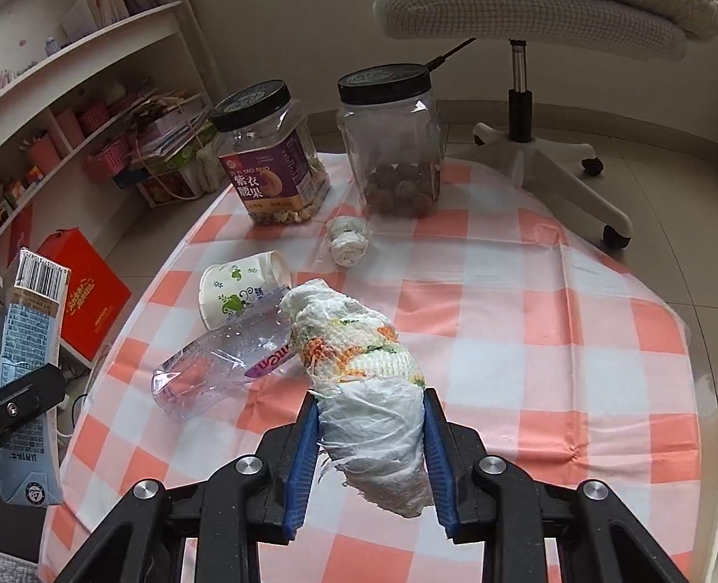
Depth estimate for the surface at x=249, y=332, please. 27.7 centimeters
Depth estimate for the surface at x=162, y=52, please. 95.0 centimeters
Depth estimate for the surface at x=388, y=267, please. 34.1 centimeters
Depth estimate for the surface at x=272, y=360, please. 27.1 centimeters
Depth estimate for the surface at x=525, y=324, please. 26.6 centimeters
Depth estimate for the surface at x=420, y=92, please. 28.9 centimeters
